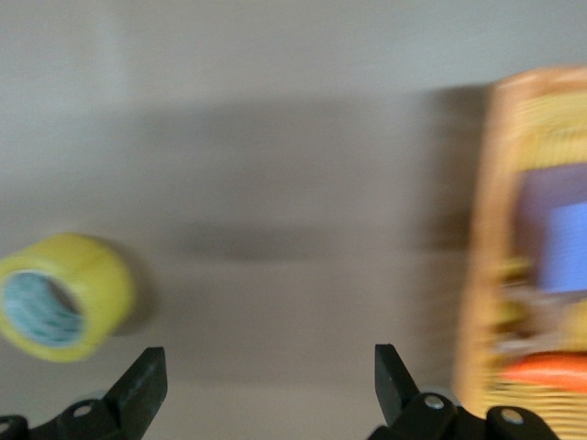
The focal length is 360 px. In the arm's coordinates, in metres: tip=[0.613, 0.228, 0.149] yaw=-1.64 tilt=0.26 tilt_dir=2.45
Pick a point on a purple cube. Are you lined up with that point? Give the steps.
Purple cube: pixel (565, 234)
Where the gripper would land: (308, 236)
Offset right in the image ≈ 0.159 m
Offset up in the image ≈ 0.035 m
Image right, in the arm's axes = (cos(yaw), sin(yaw)) = (cos(-1.64), sin(-1.64)) = (-0.069, -0.998)
Image up, in the arm's axes = (-sin(yaw), cos(yaw)) = (0.998, -0.069)
Move = offset right × image right + offset up × image up = 0.159 × (-0.069, -0.998) + 0.035 × (0.998, -0.069) = (0.024, -0.161) m
New position = tip + move = (0.613, 0.228) + (0.024, -0.161) = (0.637, 0.067) m
Length of the move = √(0.024² + (-0.161)²) = 0.163 m
Lined up (within 0.02 m)? 0.163 ≥ 0.02, so no
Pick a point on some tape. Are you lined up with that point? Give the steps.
Tape: pixel (103, 285)
Where the gripper would land: (308, 236)
Offset right in the image ≈ -0.186 m
Offset up in the image ≈ -0.049 m
Image right, in the arm's axes = (cos(yaw), sin(yaw)) = (cos(-1.64), sin(-1.64)) = (-0.069, -0.998)
Image up, in the arm's axes = (-sin(yaw), cos(yaw)) = (0.998, -0.069)
Move = offset right × image right + offset up × image up = -0.186 × (-0.069, -0.998) + (-0.049) × (0.998, -0.069) = (-0.036, 0.189) m
New position = tip + move = (0.613, 0.228) + (-0.036, 0.189) = (0.577, 0.417) m
Length of the move = √((-0.036)² + 0.189²) = 0.192 m
Lined up (within 0.02 m)? 0.192 ≥ 0.02, so no
